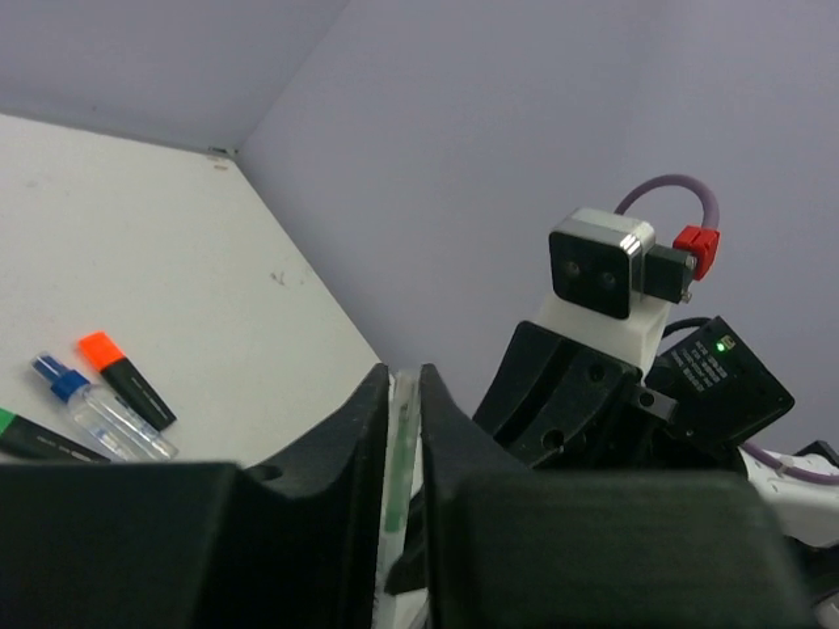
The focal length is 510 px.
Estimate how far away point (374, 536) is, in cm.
11.7
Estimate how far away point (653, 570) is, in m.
0.031
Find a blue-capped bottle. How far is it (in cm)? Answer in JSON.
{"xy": [97, 409], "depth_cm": 39.7}
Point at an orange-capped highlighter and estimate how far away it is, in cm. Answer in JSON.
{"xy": [100, 350], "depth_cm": 44.4}
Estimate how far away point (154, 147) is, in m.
0.723
